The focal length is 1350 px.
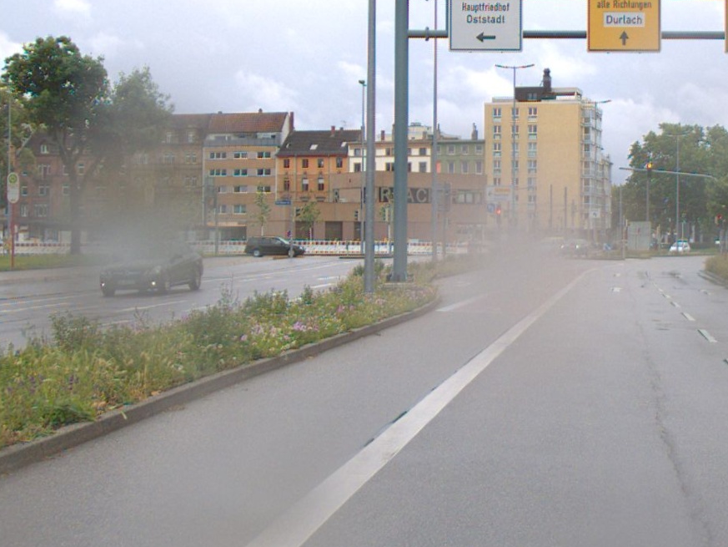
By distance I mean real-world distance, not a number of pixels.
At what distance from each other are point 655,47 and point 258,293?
1399cm

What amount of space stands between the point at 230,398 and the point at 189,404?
2.28ft

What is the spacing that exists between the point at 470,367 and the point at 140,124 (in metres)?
59.7

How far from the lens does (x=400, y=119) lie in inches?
1256

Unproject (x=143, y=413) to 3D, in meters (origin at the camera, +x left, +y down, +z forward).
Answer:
(1.65, 1.00, 10.44)

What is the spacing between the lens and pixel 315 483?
8.08 m

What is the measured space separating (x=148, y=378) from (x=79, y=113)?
61.1 meters

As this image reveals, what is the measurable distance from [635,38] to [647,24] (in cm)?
43

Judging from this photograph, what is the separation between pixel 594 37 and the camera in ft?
103

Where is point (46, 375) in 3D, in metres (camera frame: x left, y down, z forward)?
(2.40, 0.73, 10.60)

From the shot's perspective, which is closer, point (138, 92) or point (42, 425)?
point (42, 425)

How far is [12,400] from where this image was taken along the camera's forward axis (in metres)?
9.38

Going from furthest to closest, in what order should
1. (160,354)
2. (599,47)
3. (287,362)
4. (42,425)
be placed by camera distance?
(599,47) → (287,362) → (160,354) → (42,425)

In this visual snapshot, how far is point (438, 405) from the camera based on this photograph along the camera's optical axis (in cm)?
1164

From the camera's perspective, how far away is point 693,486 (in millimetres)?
8295

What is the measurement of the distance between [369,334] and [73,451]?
10.7m

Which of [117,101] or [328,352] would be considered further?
[117,101]

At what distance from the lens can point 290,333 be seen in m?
15.9

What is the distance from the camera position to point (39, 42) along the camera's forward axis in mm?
70241

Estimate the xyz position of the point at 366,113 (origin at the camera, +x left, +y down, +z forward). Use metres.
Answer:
(-0.06, -3.02, 26.80)

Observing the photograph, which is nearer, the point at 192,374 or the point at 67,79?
the point at 192,374

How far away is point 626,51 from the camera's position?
3125 cm

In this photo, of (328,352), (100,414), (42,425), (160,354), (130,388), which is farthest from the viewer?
(328,352)
